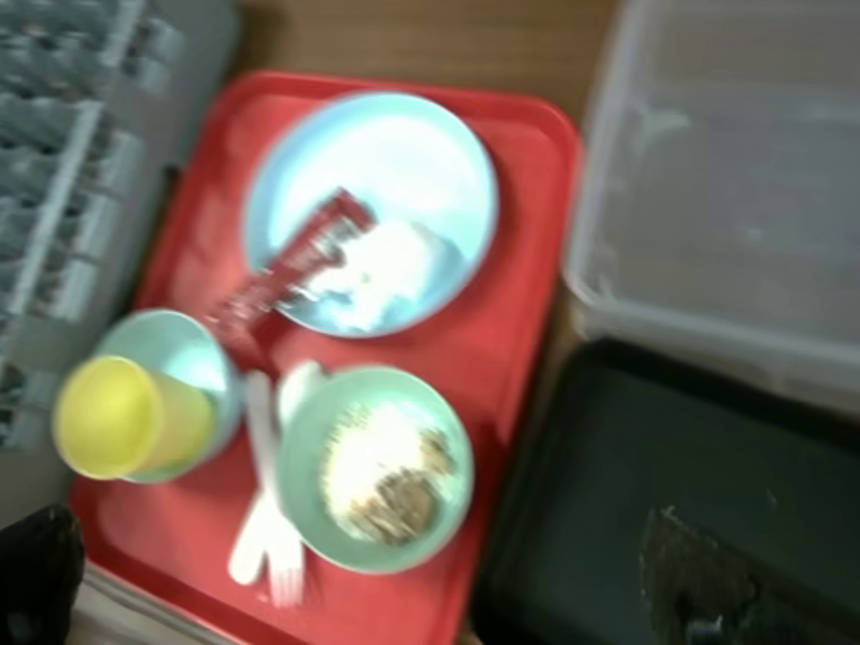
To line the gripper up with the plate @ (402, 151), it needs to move 0.03 metres to the right.
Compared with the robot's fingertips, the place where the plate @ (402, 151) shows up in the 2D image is higher.
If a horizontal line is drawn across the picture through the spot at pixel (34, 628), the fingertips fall above it.
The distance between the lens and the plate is 0.43 metres.
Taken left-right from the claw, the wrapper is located 0.05 metres to the left.
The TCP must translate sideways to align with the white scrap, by 0.02 metres to the right.
